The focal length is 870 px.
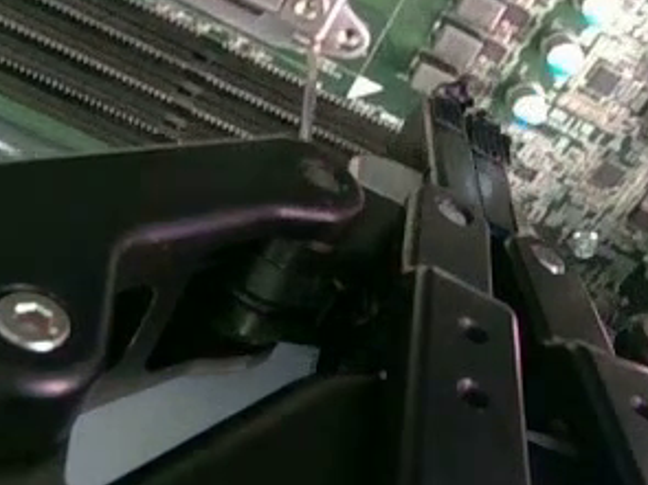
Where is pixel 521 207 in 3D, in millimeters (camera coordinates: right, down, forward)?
(52, -9, 226)

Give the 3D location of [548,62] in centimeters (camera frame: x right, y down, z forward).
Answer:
(5.1, -4.1, 19.4)

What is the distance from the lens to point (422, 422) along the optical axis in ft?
0.252

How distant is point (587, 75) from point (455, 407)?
0.473ft

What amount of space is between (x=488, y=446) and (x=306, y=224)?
3.7 centimetres

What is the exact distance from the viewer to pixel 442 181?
132 mm

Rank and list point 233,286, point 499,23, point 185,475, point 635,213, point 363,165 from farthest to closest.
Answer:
point 635,213
point 499,23
point 363,165
point 233,286
point 185,475

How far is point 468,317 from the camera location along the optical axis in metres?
0.095

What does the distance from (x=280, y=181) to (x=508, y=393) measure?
0.039 meters

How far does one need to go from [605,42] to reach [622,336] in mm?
104

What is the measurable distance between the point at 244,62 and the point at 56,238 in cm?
13.6

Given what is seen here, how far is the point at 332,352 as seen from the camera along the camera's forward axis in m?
0.113

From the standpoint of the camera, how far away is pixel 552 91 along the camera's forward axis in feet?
0.678

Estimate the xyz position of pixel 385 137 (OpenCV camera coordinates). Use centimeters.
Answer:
(1.6, -2.7, 21.7)

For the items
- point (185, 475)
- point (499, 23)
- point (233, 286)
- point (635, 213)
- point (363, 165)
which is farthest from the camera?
point (635, 213)

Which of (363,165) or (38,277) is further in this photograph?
(363,165)

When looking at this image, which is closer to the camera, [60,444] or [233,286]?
[60,444]

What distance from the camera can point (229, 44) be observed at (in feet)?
0.684

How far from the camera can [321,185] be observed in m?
0.110

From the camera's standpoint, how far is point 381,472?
0.076 m

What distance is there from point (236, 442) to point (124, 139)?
16.1 centimetres

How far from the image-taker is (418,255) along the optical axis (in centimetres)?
10.6

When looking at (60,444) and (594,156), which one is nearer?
(60,444)
